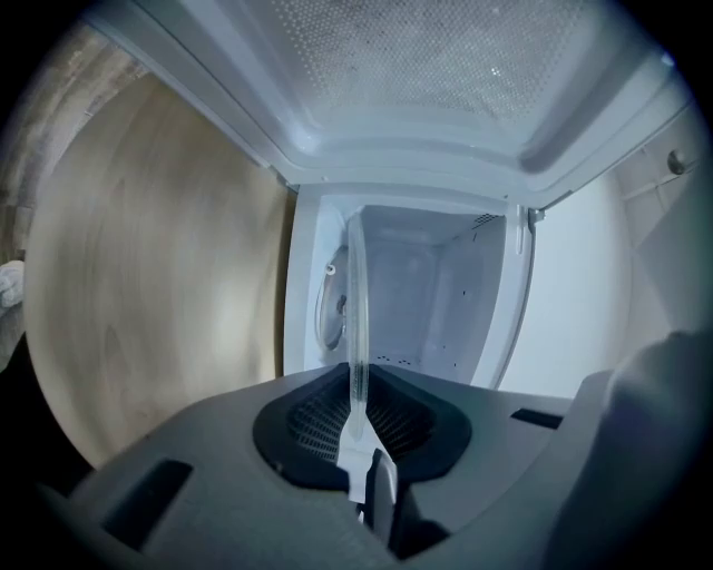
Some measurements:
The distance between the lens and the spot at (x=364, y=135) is 88 mm.
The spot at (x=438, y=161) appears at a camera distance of 90 mm.
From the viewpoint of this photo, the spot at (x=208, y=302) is 102 mm away.
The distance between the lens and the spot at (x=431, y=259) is 368 mm.
